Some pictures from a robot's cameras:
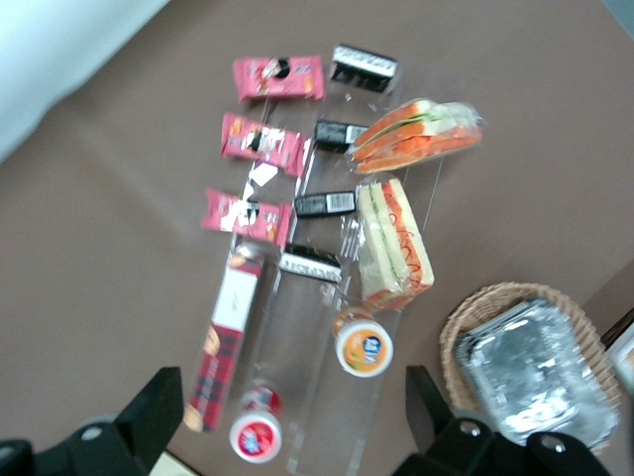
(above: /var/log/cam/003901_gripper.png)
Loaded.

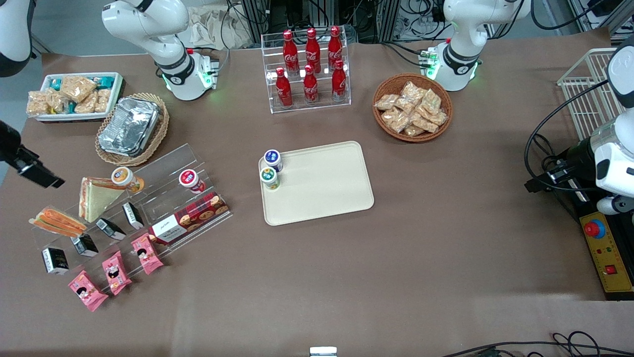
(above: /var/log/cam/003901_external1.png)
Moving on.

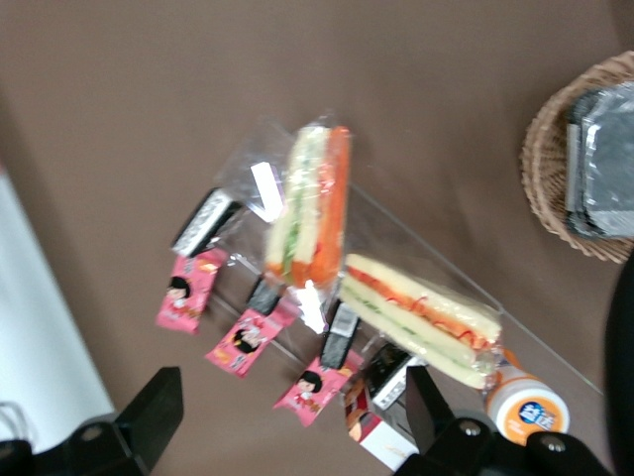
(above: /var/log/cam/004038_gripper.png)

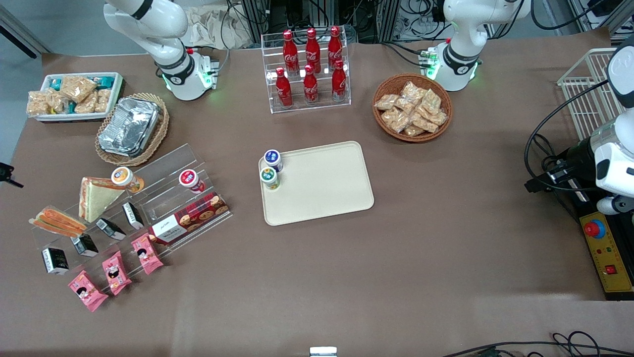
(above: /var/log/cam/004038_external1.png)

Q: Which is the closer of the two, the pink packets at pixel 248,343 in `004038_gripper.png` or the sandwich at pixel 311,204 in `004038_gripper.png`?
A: sandwich
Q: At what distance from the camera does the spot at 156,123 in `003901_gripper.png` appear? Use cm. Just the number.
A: 58.2
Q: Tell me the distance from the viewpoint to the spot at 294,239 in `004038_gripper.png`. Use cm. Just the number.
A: 26.3
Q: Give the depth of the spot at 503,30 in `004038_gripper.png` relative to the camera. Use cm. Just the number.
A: 45.4
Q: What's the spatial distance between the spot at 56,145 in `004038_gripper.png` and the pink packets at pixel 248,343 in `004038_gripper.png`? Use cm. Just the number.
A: 37.0
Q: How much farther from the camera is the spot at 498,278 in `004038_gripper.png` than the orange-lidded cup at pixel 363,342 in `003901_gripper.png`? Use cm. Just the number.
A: 13.0
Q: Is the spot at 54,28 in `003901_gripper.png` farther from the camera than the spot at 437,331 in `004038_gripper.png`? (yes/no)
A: Yes
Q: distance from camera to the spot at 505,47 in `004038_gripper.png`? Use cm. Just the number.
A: 45.7
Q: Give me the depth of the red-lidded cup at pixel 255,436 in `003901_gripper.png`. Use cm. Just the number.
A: 43.9
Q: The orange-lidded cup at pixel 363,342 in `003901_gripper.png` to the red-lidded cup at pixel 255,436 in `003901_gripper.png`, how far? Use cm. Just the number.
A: 18.6
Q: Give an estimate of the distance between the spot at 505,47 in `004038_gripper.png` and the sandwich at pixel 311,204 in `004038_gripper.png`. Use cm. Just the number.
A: 35.5
